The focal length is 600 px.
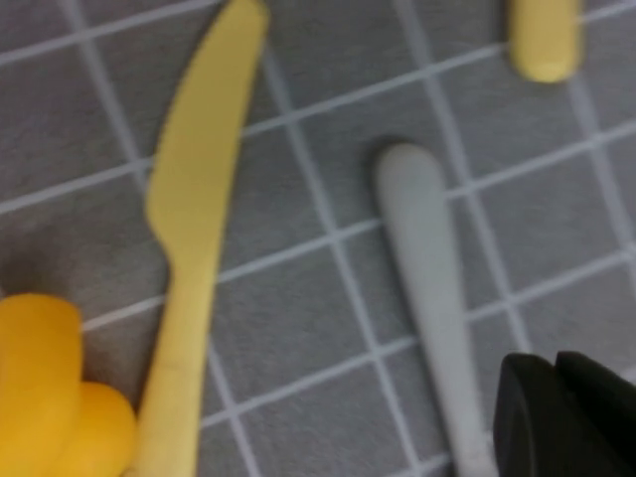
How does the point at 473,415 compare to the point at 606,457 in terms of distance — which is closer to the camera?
the point at 606,457

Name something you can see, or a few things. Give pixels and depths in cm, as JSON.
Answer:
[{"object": "knife", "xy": [194, 230], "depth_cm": 18.7}]

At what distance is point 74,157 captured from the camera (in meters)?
0.188

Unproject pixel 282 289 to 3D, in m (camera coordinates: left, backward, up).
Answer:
(0.010, -0.193, -0.014)

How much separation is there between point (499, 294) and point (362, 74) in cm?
8.9

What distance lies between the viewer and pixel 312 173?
0.194 m

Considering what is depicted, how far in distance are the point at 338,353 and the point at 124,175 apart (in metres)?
0.090

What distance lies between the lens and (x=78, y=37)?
18.9cm

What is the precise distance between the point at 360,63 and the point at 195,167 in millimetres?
66

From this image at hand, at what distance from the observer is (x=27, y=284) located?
185mm

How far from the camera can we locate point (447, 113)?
0.684 ft

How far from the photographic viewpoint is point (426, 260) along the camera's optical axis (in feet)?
0.657

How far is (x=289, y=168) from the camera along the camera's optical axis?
193 mm

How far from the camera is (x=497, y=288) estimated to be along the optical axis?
0.210 metres

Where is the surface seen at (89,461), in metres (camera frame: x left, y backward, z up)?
(0.062, -0.168, -0.060)

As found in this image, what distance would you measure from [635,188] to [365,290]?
10.8 cm
